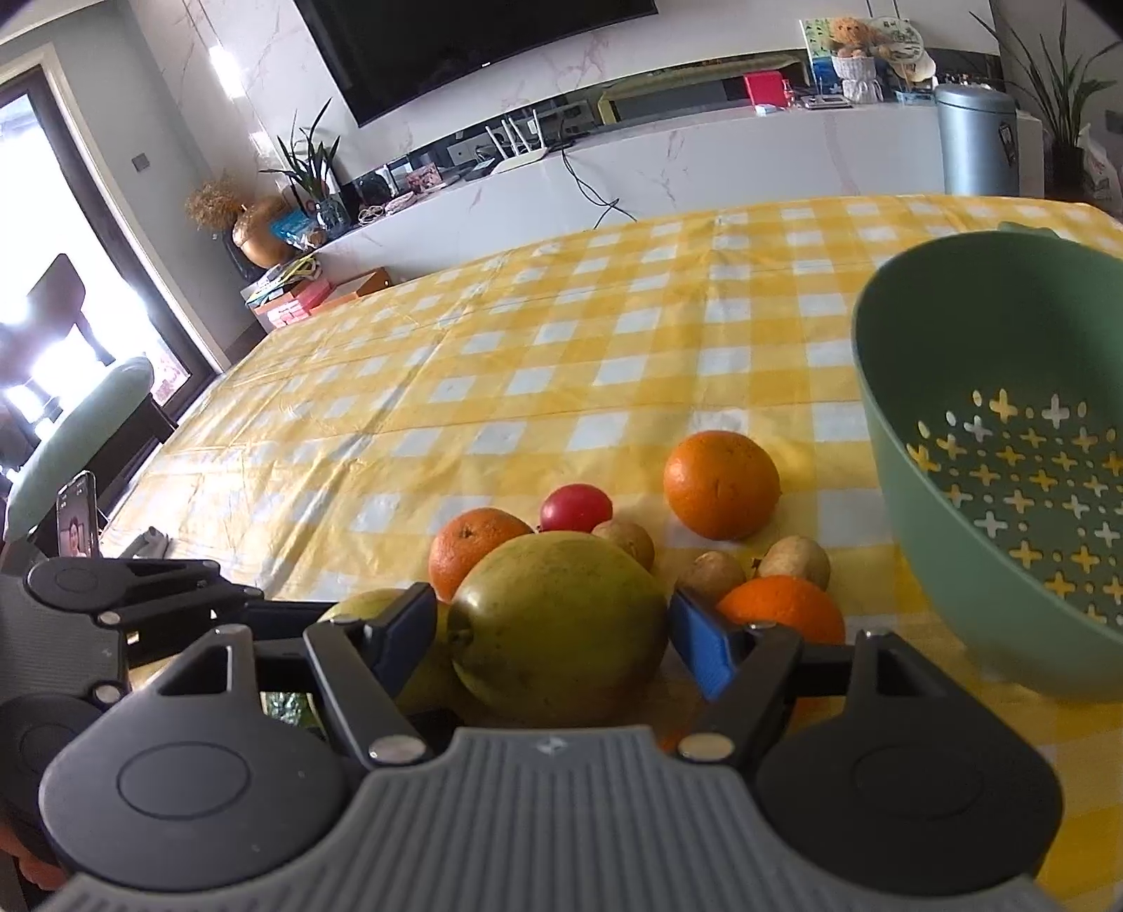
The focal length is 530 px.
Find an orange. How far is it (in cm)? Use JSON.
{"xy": [719, 479], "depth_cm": 18.2}
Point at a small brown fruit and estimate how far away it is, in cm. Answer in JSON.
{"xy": [793, 555], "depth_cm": 16.0}
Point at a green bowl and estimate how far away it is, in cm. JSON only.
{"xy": [988, 340], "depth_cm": 17.1}
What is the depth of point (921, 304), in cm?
16.9
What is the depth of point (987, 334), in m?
0.170
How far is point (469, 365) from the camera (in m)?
0.383
